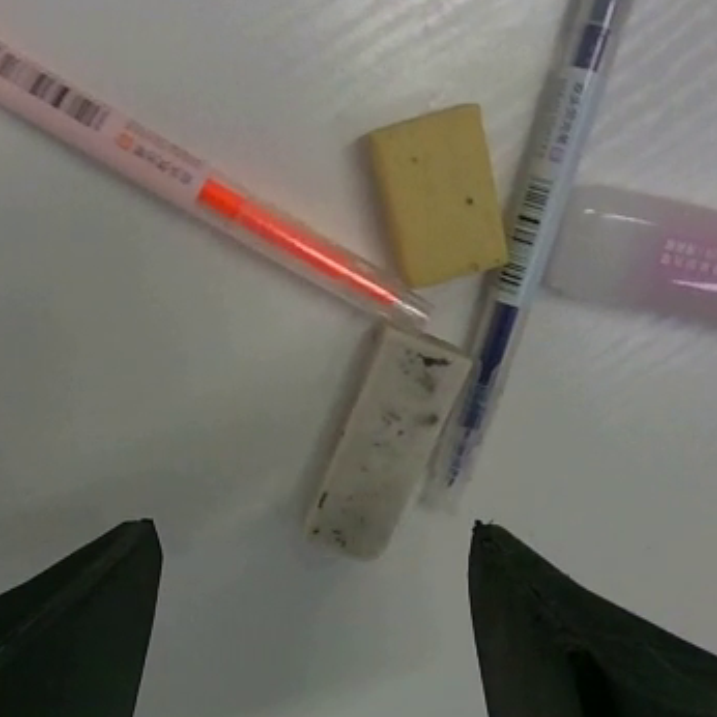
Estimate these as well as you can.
Looking at this photo, which direction (right or left) should the gripper shift to line up with the smudged white eraser located at (386, 442)? Answer: right
For the yellow eraser located at (432, 195) to reach the smudged white eraser located at (386, 442), which vertical direction in the image does it need to move? Answer: down
which way to slide the blue pen located at (546, 173) so it lines up with the gripper, left or right in the photo? Answer: left
Compared to the blue pen located at (546, 173), does the yellow eraser located at (432, 195) lie to the left or the right in this wrist-camera image? Answer: left
If the robot picked up the smudged white eraser located at (386, 442), would it need to carry it left or right to reach the orange-red pen located at (90, 121)? Answer: left
